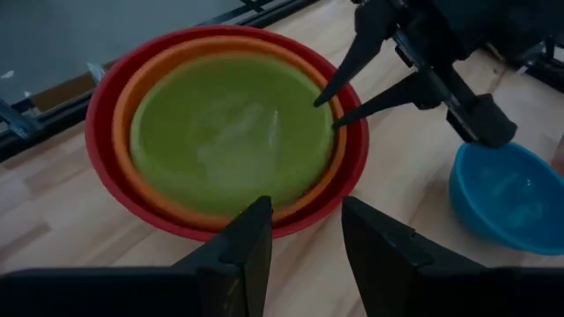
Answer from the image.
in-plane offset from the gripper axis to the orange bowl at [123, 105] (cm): left: 16, then up: 2
